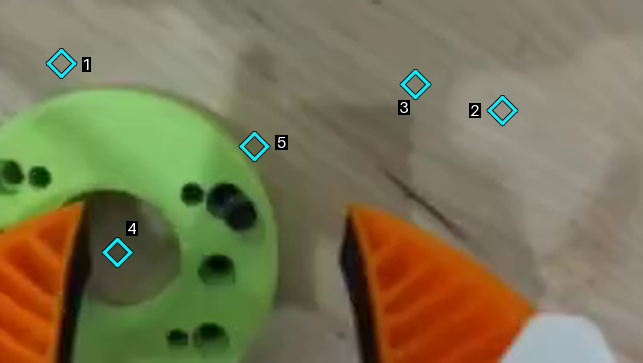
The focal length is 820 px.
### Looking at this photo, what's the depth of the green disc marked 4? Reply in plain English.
From the lens, the green disc marked 4 is about 22.6 cm away.

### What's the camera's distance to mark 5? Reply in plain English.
In camera coordinates, mark 5 has a depth of 22.6 cm.

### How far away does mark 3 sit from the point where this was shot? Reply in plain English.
The camera sees mark 3 at a depth of 22.8 cm.

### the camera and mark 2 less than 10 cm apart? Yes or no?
no

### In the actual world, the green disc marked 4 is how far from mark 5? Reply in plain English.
The green disc marked 4 and mark 5 are 4.9 cm apart.

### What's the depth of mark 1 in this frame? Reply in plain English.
Mark 1 has a depth from the camera of 21.7 cm.

